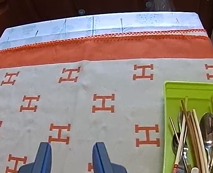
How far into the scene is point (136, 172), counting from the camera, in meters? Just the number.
0.33
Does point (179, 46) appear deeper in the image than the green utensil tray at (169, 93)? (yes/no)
Yes
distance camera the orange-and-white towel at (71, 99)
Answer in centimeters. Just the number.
44
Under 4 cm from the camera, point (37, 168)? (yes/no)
No
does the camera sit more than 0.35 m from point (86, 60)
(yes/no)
Yes
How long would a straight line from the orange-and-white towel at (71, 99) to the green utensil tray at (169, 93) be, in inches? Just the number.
8
